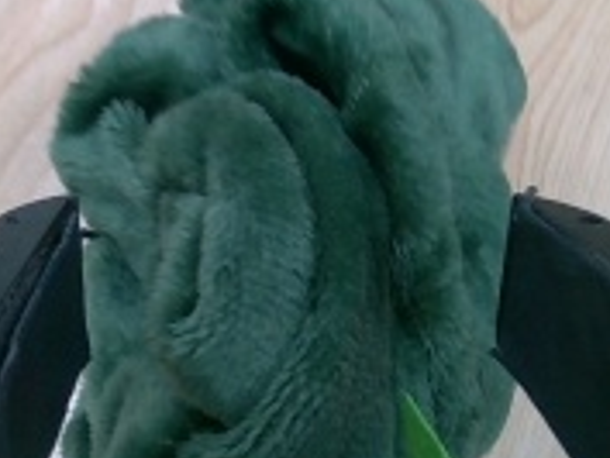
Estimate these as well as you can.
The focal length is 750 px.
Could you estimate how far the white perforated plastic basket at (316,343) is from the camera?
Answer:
I can't see the white perforated plastic basket here.
